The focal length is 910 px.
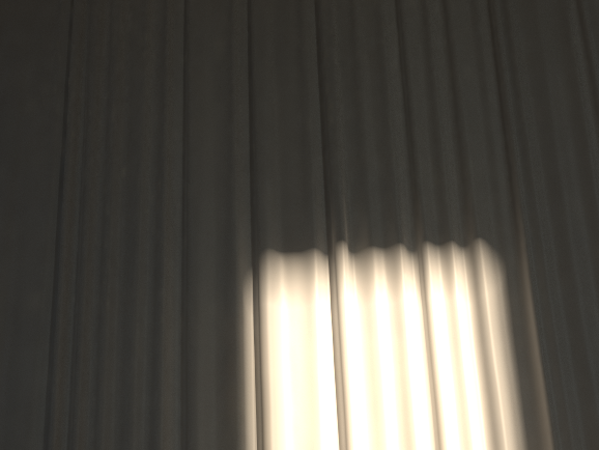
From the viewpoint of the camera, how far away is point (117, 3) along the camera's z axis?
8204mm

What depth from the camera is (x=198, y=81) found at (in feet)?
25.6

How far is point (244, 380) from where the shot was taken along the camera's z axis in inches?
259

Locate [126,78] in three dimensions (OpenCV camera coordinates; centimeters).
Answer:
(-146, -121, 790)

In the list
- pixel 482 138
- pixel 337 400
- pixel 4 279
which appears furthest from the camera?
pixel 482 138

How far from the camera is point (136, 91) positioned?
779cm

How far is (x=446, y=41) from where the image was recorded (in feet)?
26.1

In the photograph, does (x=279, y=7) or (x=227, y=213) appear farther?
(x=279, y=7)

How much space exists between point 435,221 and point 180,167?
6.79 feet

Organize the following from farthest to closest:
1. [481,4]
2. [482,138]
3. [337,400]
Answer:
[481,4]
[482,138]
[337,400]

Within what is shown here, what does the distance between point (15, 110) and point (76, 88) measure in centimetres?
54

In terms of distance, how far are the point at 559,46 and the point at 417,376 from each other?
9.95ft

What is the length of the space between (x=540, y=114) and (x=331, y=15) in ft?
6.20

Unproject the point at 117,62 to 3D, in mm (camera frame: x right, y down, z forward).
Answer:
(-1534, -1341, 7914)

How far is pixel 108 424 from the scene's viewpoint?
6.42 m

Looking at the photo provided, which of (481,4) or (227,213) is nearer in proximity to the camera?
(227,213)

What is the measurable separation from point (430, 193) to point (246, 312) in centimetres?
170

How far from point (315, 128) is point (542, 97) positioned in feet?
5.85

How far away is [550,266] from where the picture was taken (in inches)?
274

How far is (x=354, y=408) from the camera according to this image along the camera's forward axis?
638 centimetres

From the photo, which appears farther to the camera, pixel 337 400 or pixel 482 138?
pixel 482 138

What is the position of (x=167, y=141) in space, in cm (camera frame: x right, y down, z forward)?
(-107, -66, 750)

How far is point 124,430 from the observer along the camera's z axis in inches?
252
